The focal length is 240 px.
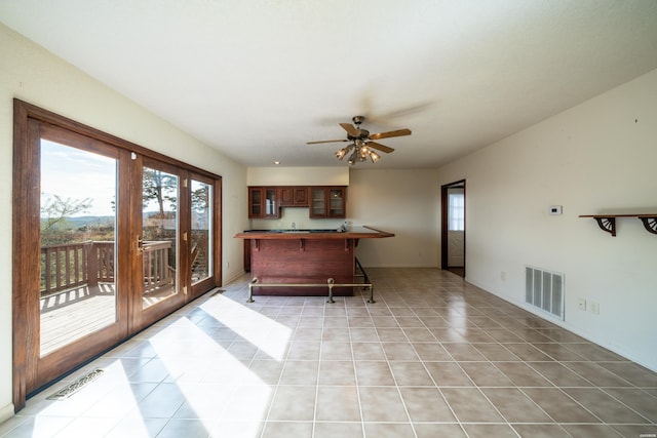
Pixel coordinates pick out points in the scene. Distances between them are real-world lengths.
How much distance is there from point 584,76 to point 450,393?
2.87m

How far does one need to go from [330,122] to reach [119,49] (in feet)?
6.74

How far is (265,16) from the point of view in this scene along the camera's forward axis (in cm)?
146

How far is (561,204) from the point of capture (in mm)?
2840

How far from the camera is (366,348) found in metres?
2.36

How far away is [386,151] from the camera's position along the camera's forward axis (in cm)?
306

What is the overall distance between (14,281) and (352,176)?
18.0 ft

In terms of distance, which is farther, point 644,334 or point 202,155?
point 202,155

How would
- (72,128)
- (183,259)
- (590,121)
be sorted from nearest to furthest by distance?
(72,128) → (590,121) → (183,259)

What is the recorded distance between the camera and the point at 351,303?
11.9ft

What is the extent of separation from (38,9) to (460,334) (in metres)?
4.22

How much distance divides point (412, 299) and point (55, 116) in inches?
175

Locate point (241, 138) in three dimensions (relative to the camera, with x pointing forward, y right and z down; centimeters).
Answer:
(375, -136, -126)

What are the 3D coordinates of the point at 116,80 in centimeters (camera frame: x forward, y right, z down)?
(214, -190, -124)

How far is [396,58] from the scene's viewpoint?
6.05 feet

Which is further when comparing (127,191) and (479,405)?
(127,191)

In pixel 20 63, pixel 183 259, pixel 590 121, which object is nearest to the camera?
pixel 20 63

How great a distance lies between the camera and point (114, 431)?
143 cm

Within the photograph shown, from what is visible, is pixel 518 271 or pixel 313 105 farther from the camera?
pixel 518 271

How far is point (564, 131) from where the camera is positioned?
2773 mm

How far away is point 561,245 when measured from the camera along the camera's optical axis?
9.34 ft

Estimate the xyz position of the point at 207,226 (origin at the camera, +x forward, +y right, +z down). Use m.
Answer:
(4.21, -2.13, 0.13)

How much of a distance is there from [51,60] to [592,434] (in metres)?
4.42
